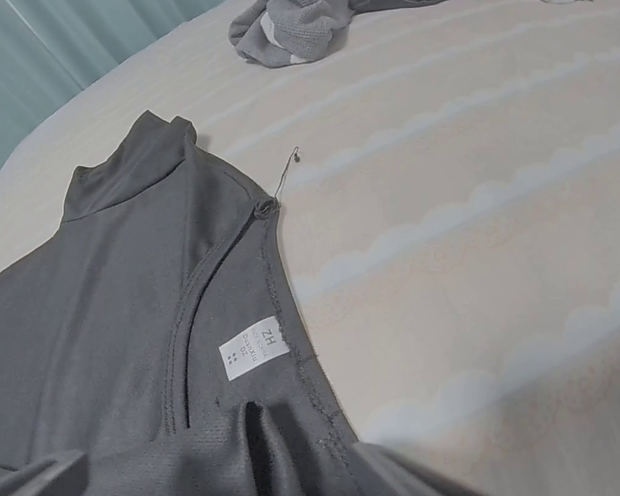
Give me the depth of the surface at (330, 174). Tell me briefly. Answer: Depth: 208 millimeters.
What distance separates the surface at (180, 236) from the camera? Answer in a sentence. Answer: The depth is 206 millimeters.
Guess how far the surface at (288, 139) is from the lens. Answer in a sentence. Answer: I'd say 246 millimeters.
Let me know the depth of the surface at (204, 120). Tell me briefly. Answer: Close to 320 millimeters.
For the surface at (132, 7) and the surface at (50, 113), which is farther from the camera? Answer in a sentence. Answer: The more distant is the surface at (50, 113).
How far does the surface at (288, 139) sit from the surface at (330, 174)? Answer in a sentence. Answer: My estimate is 59 millimeters.
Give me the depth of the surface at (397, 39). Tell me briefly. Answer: Depth: 309 millimeters.
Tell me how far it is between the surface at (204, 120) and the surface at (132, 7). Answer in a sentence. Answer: The distance is about 1345 millimeters.
